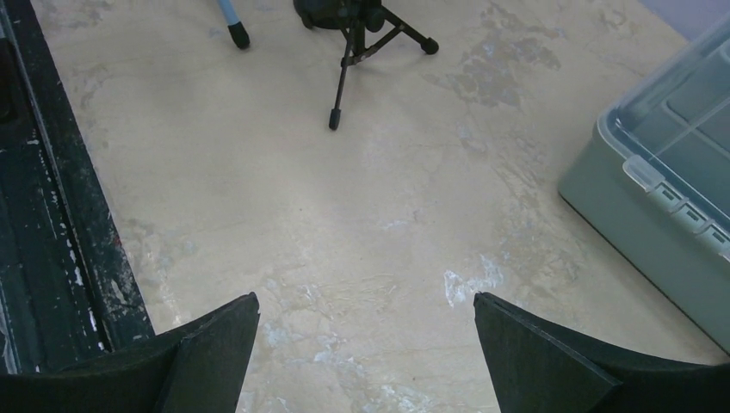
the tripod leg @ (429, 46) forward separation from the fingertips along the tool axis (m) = 0.37
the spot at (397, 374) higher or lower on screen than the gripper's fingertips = lower
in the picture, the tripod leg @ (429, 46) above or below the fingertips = above
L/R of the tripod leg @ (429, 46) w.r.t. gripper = right
